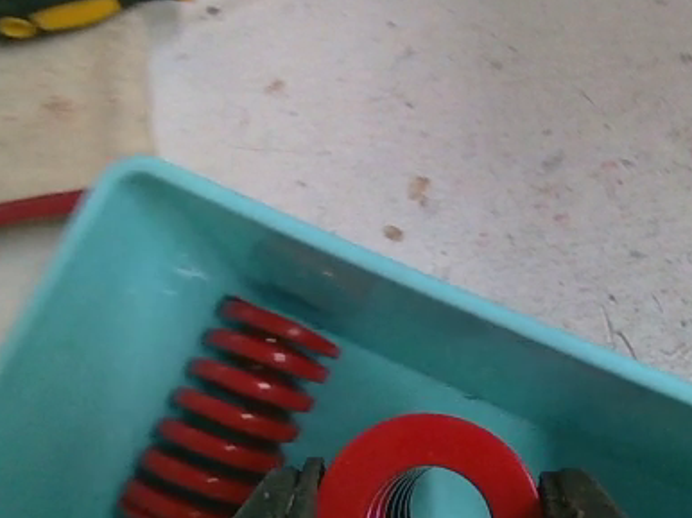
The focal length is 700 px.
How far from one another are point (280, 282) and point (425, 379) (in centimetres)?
4.6

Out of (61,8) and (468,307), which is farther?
(61,8)

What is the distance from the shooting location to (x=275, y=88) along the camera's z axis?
21.4cm

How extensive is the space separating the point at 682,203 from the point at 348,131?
0.094 m

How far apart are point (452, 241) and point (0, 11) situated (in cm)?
14.0

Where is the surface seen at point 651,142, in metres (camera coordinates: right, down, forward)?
(0.082, -0.032, 0.181)

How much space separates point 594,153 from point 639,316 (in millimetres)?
46

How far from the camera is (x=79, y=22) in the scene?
8.30 inches

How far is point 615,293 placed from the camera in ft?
0.562

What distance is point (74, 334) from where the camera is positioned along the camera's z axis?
13.2 centimetres

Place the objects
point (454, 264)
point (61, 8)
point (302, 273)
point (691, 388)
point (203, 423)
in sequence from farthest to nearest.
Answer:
1. point (61, 8)
2. point (454, 264)
3. point (203, 423)
4. point (302, 273)
5. point (691, 388)

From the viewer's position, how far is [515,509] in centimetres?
8.6

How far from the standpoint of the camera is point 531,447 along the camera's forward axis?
16.2 cm

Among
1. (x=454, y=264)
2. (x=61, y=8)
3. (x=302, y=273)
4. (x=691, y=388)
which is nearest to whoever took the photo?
(x=691, y=388)

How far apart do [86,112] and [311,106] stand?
63mm

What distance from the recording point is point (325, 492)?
0.300ft

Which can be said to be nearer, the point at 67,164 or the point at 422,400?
the point at 422,400

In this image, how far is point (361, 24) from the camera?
214 millimetres

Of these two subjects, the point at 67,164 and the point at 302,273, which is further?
the point at 67,164

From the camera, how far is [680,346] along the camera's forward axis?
163mm

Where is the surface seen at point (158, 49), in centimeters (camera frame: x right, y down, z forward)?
(-5.8, -6.6, 22.8)

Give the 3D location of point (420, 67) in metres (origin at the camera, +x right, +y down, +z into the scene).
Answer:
(0.022, -0.056, 0.205)

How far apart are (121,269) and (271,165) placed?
78 millimetres
